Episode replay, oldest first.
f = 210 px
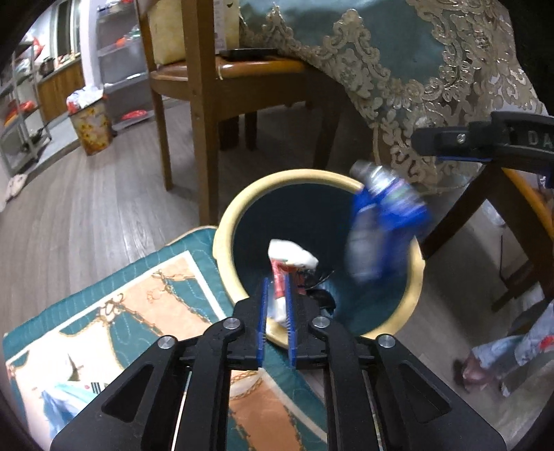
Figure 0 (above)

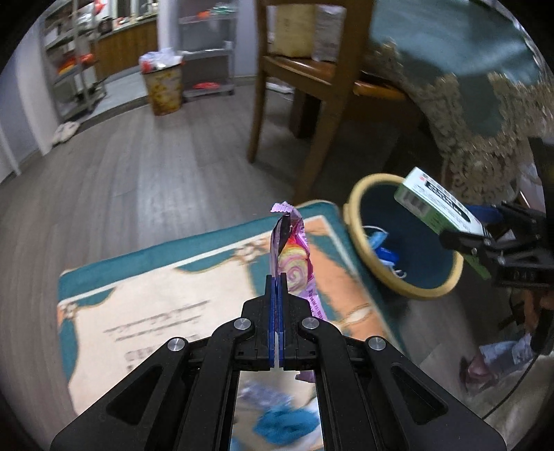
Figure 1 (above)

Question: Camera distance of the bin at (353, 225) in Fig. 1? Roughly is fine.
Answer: 12 in

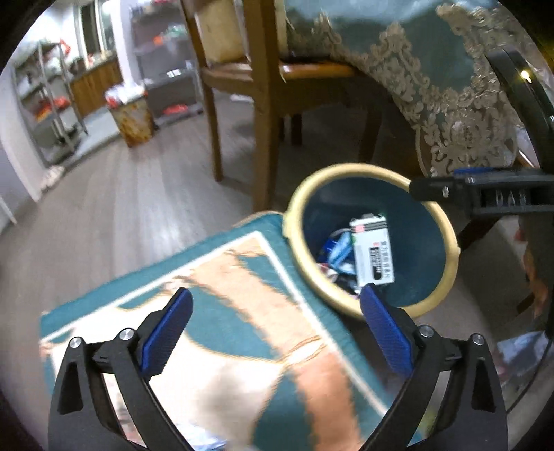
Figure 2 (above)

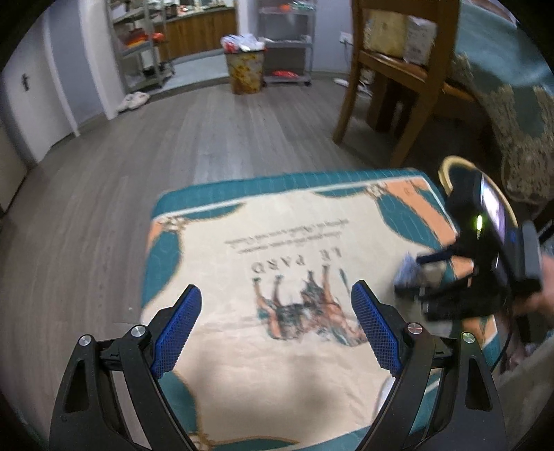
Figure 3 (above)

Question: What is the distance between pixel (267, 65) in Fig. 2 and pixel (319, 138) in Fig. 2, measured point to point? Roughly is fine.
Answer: 28 in

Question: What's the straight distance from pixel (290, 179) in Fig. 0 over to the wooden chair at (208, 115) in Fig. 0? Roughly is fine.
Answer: 6 in

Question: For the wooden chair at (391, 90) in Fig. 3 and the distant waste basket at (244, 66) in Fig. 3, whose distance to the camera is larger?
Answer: The distant waste basket

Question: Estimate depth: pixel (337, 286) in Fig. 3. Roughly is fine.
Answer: 10 in

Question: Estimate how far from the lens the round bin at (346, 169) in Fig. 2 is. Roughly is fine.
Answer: 13 in

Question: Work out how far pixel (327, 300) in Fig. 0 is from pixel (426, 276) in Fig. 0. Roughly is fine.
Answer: 15 in

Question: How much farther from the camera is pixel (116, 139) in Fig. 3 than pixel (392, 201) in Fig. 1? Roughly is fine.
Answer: 19 in

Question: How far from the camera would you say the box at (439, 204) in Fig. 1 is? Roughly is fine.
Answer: 6 in

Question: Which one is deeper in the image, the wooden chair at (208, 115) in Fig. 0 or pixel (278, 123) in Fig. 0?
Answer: Pixel (278, 123) in Fig. 0

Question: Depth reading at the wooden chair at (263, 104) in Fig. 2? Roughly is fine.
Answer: 12 in

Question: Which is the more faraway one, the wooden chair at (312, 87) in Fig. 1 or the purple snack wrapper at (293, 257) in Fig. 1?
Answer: The wooden chair

